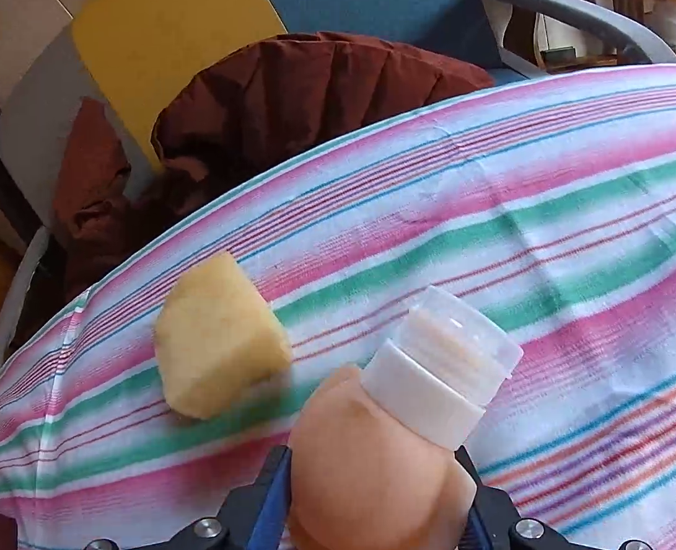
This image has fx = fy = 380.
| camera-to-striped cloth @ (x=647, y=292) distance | 11.6 cm |
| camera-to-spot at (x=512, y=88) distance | 23.4 cm |
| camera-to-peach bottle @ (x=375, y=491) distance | 8.2 cm |
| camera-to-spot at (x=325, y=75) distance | 35.5 cm |
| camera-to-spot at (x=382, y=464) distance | 8.3 cm |
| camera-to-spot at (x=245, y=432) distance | 15.1 cm |
